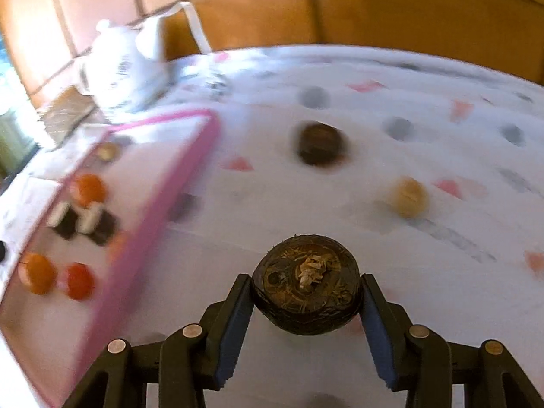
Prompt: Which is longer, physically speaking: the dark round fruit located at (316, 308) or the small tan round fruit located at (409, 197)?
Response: The dark round fruit

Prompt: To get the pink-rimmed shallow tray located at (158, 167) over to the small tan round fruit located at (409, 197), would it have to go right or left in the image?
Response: Right

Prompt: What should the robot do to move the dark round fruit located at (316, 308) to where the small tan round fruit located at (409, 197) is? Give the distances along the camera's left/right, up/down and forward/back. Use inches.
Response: Right: 2.6 inches, up: 1.8 inches, forward: 2.9 inches

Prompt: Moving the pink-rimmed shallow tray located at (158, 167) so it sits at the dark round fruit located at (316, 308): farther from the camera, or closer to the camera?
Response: Closer

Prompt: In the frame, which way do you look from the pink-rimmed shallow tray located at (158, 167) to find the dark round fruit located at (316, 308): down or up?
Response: Down

